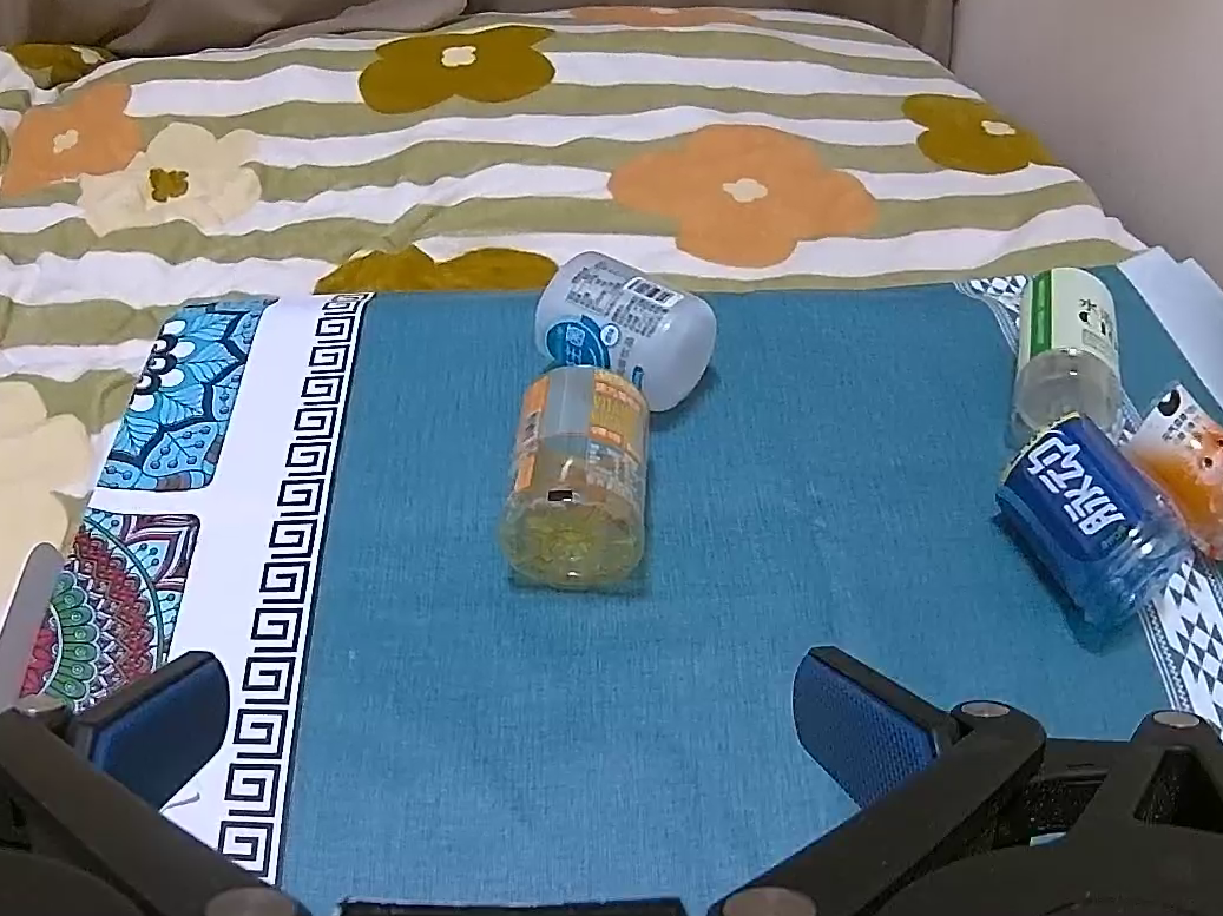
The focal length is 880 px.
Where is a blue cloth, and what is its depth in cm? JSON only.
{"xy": [480, 700], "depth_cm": 34.2}
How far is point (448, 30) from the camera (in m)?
1.213
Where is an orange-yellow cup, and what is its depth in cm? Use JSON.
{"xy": [579, 476], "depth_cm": 34.2}
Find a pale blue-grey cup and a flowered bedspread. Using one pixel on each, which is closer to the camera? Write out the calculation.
Pale blue-grey cup: pixel (624, 334), depth ≈ 40.9 cm
Flowered bedspread: pixel (409, 136), depth ≈ 101.8 cm
Compare the depths: 40.9 < 101.8
Closer: pale blue-grey cup
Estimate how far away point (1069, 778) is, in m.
0.080
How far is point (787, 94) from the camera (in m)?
1.051
